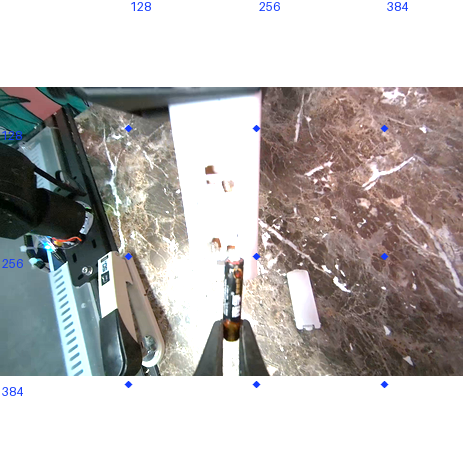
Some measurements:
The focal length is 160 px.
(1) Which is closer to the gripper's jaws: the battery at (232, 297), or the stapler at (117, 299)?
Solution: The battery is nearer.
